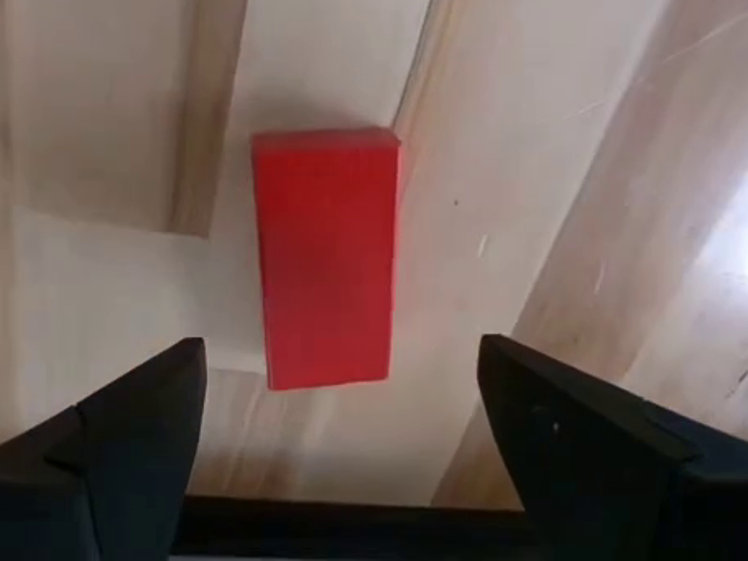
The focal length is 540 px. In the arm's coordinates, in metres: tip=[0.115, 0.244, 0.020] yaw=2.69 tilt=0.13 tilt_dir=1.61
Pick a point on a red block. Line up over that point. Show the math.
Red block: at (327, 257)
Going straight down, the gripper lands at: (340, 314)
Offset right in the image ≈ -0.004 m
Offset up in the image ≈ 0.015 m
Image right, in the arm's axes = (cos(yaw), sin(yaw)) = (cos(2.69), sin(2.69)) = (-0.900, 0.436)
Image up, in the arm's axes = (-sin(yaw), cos(yaw)) = (-0.436, -0.900)
Move = offset right × image right + offset up × image up = -0.004 × (-0.900, 0.436) + 0.015 × (-0.436, -0.900) = (-0.003, -0.015) m
Goal = tip + move = (0.115, 0.244) + (-0.003, -0.015) = (0.112, 0.229) m
Length of the move = √((-0.003)² + (-0.015)²) = 0.015 m
Lined up before moving (within 0.02 m)? 0.015 < 0.02, so yes
